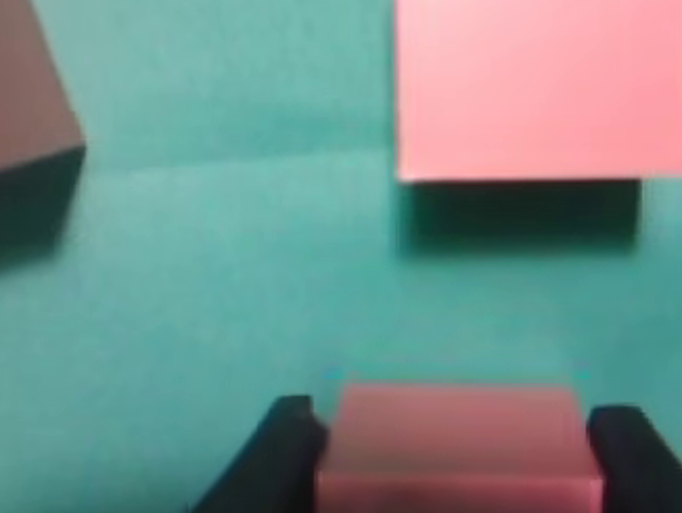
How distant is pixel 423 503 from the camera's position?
0.348 ft

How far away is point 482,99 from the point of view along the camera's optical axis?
4.08 inches

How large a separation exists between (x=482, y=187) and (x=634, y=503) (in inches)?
1.92

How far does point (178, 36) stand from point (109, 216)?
0.082 feet

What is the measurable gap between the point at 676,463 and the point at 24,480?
88 millimetres

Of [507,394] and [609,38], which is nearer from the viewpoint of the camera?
[609,38]

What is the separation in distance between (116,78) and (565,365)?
69 mm

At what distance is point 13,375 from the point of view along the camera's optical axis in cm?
14.3

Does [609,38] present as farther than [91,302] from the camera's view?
No

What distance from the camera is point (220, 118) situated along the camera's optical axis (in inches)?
5.20

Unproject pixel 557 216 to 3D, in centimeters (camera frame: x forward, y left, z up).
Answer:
(13.1, -2.8, 0.5)

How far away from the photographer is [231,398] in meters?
0.140

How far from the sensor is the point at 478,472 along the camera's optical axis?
10.6 centimetres

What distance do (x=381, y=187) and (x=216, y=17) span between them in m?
0.030

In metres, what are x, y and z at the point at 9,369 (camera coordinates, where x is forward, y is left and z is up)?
(0.143, 0.043, -0.014)

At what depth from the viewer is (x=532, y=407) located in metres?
0.126

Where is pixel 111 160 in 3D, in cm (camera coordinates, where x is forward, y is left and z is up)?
(13.5, 2.9, 1.2)

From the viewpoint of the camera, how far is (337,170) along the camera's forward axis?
0.132 meters

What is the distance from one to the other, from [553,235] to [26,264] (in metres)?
0.068

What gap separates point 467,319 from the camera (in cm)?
13.5

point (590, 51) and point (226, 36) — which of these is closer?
point (590, 51)
